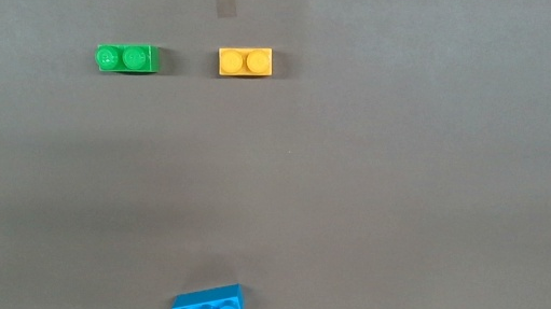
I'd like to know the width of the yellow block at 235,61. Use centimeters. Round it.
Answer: 3 centimeters
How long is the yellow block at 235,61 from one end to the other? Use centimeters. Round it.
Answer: 6 centimeters
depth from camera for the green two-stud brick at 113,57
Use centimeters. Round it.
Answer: 48 centimeters
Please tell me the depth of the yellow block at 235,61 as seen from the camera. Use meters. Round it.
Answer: 0.49 meters
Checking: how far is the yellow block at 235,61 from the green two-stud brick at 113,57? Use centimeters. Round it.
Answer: 14 centimeters
